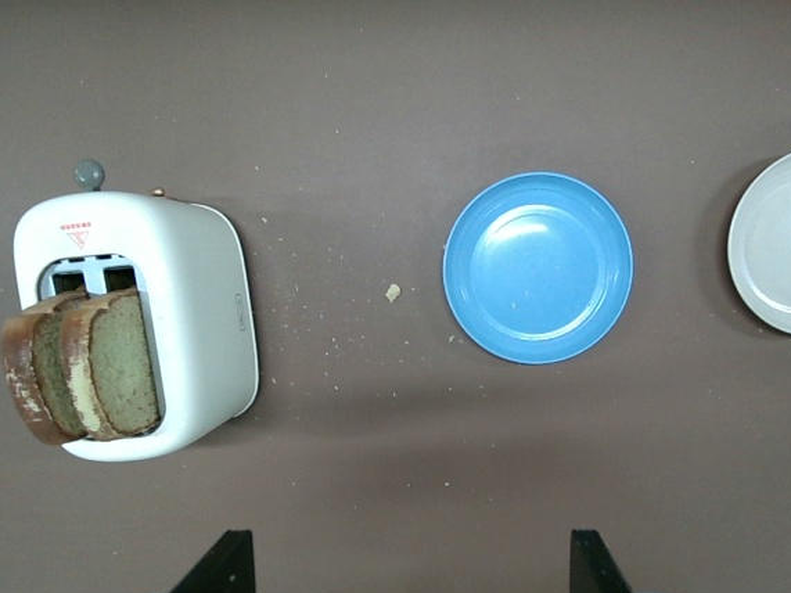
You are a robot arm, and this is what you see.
Prompt: How should I move — left/right, up/down — so the gripper aims at the white toaster? Answer in a sentence.
Response: The move is 20.3 centimeters to the left and 5.1 centimeters up.

Prompt: What's the approach-axis offset to the blue plate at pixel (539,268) from the fingertips? Tell me briefly.
Response: 42.3 centimeters forward.

Prompt: How far should the hand move laterally to line up with the blue plate? Answer in a sentence.
Response: It's 10.8 centimeters to the right.

Prompt: Does the TCP fall short of the white toaster after 58 centimeters along its heading? Answer yes or no.
Response: No

Prompt: up or down in the cam view to aim at the blue plate
Tell me briefly.
Response: Direction: up.

